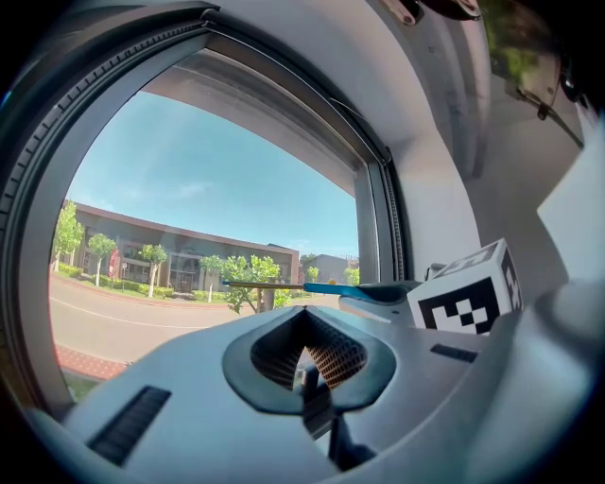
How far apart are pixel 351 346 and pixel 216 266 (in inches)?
13.45

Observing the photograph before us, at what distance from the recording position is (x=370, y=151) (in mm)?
505

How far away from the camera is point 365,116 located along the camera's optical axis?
0.45 m

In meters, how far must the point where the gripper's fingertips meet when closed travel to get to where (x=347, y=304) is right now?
0.08

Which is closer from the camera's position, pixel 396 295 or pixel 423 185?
pixel 396 295

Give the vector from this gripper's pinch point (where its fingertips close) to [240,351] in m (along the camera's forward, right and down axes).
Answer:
(-0.059, -0.035, -0.003)

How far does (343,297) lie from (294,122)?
22.36 inches

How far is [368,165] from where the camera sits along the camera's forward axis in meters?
0.60

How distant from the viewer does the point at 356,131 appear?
405 mm

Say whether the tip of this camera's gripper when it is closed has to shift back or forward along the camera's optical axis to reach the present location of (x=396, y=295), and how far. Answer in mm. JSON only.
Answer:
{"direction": "forward", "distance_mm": 52}

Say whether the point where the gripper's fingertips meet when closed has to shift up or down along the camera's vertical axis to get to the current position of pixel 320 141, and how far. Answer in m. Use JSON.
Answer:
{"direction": "up", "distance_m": 0.454}

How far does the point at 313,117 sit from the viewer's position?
1.391 feet

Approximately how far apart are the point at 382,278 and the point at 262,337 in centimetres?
52.7

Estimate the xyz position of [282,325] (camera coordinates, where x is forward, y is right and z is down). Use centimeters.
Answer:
(7.7, -1.1, 5.2)

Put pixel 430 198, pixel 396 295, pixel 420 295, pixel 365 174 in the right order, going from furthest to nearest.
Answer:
pixel 365 174 > pixel 430 198 > pixel 396 295 > pixel 420 295

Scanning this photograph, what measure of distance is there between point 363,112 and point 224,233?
664 millimetres

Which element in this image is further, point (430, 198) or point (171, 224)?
point (430, 198)

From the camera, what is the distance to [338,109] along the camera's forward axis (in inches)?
13.25

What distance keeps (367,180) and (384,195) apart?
12.5 cm

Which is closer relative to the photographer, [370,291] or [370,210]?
[370,291]

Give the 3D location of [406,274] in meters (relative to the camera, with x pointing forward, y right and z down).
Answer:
(0.447, 0.389, 0.134)

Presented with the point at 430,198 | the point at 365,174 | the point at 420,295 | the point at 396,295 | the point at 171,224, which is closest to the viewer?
the point at 420,295

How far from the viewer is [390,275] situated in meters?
0.45

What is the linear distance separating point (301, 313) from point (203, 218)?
0.32 m

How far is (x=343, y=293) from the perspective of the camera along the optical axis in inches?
7.92

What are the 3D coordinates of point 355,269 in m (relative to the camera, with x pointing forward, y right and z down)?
(0.568, 0.229, 0.132)

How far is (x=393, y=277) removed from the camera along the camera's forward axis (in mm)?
444
